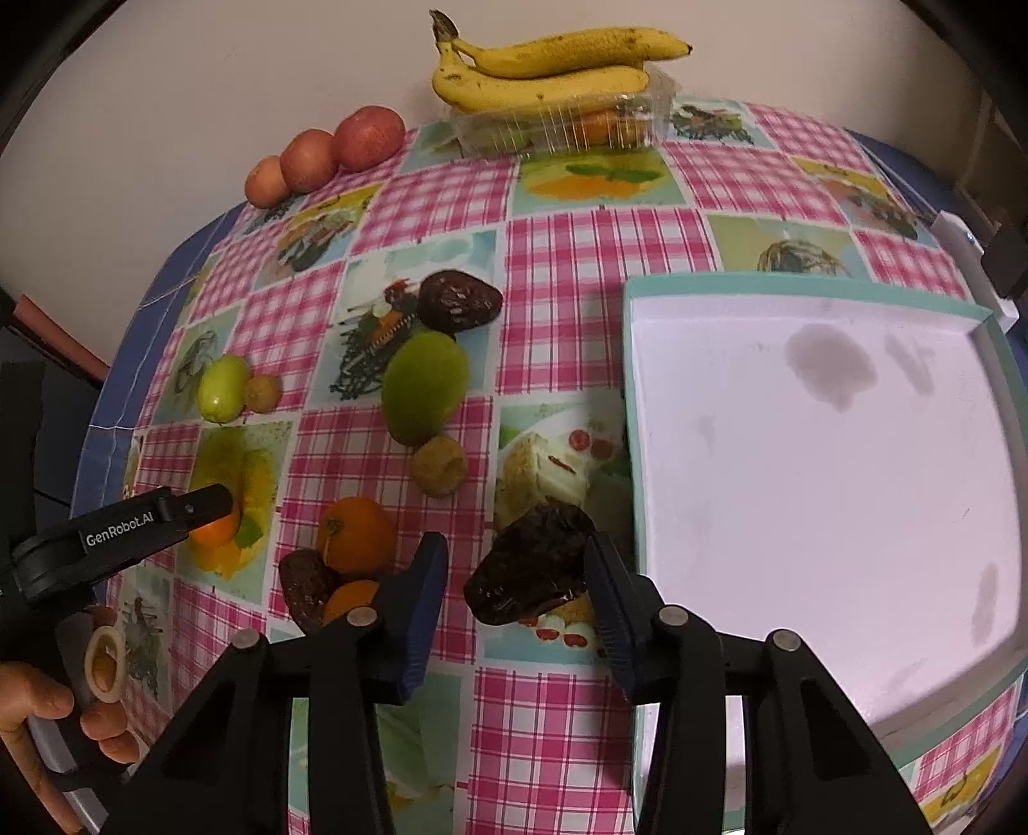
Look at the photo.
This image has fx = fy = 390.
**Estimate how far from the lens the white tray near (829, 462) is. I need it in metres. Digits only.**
0.133

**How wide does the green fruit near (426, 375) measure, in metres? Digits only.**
0.035

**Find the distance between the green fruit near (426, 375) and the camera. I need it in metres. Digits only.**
0.161

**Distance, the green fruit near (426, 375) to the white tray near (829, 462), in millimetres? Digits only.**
183

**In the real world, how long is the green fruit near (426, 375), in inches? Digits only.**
2.0

